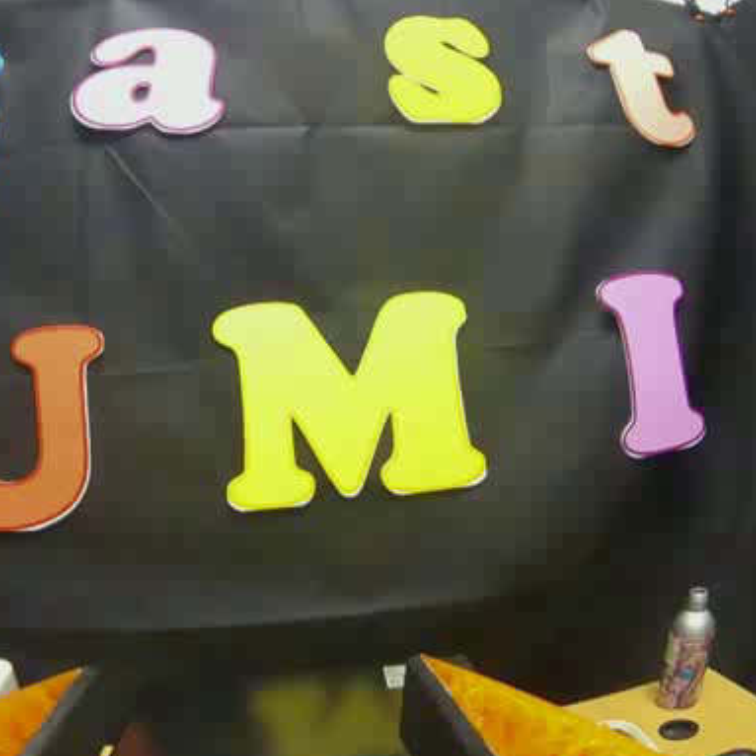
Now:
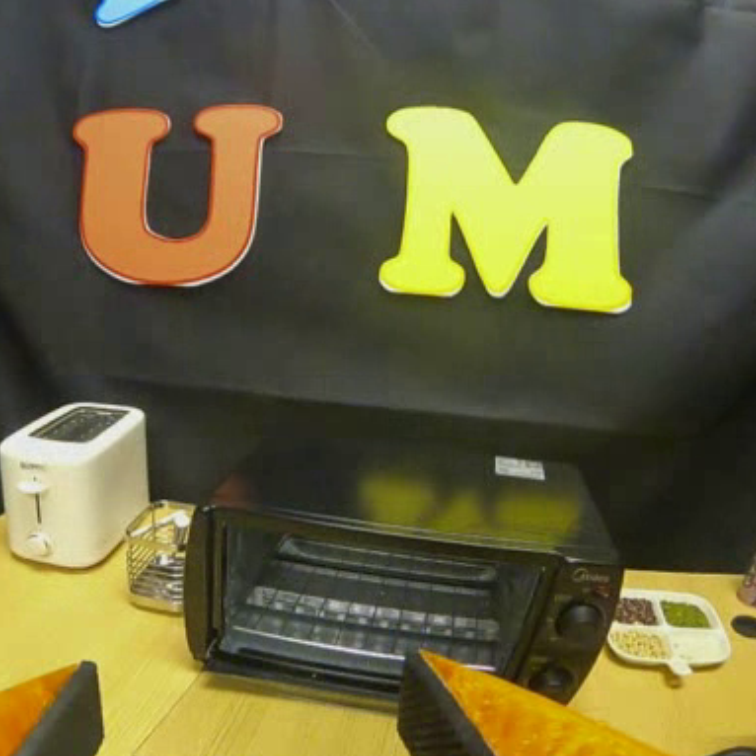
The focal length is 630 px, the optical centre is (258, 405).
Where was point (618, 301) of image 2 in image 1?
[473, 473]
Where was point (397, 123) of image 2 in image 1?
[223, 328]
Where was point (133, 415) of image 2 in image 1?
[1, 667]
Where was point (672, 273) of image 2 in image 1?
[523, 430]
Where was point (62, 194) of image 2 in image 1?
out of view
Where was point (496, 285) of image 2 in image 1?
[348, 485]
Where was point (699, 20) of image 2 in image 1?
[519, 148]
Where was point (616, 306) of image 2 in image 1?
[472, 479]
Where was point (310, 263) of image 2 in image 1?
[154, 491]
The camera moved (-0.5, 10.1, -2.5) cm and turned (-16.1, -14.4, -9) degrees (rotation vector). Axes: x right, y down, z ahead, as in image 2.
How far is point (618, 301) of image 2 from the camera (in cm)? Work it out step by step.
In image 1: (473, 473)
Lens distortion: too large to triangulate
Estimated depth: about 72.0 cm
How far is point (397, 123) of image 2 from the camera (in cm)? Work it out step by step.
In image 1: (223, 328)
Lens distortion: too large to triangulate
Estimated depth: about 74.4 cm
